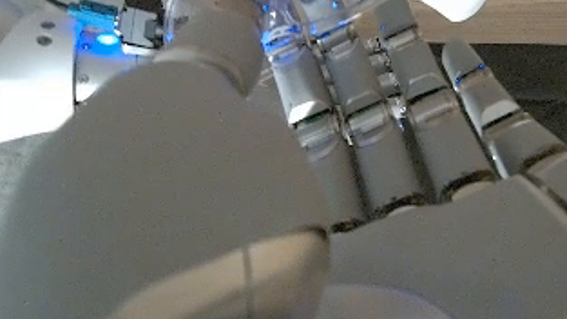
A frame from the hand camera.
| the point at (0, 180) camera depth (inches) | 32.2 |
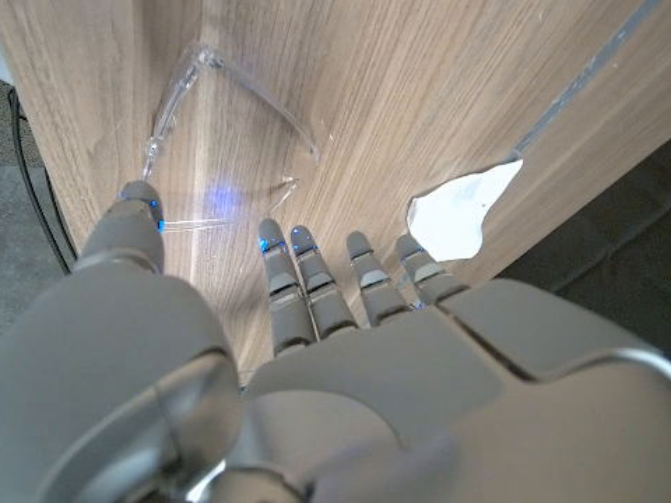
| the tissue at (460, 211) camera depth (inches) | 16.6 |
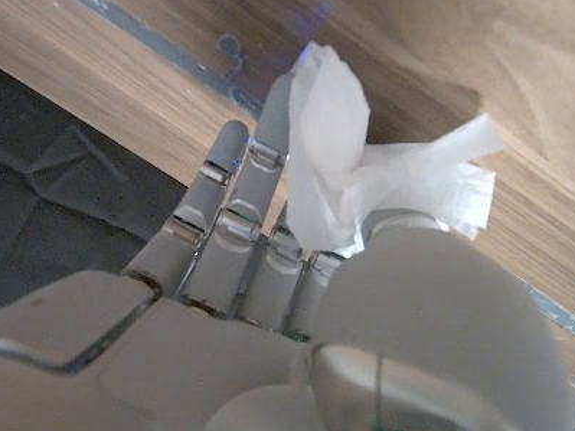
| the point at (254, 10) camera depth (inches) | 4.7 |
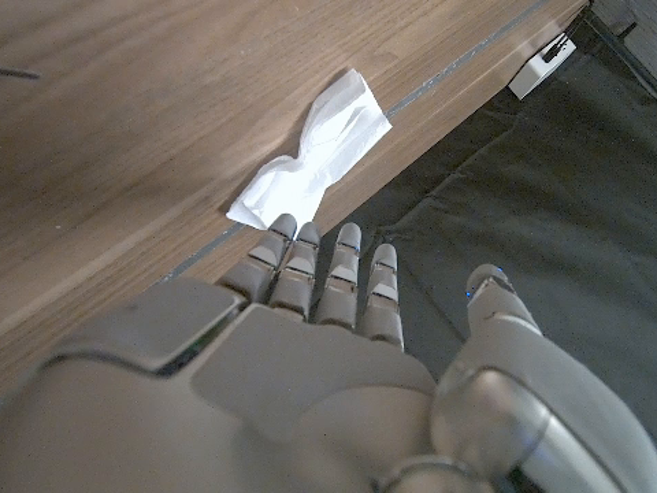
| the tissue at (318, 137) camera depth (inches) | 9.0 |
